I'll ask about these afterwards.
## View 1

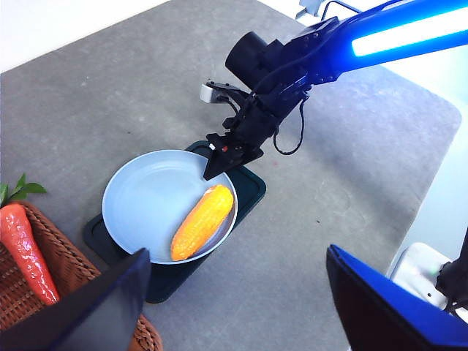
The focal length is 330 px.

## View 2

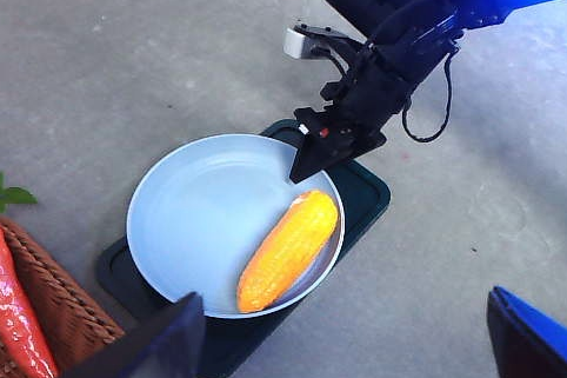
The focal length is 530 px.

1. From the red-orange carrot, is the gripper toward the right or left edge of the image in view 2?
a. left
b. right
b. right
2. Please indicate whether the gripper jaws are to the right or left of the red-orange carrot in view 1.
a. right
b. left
a. right
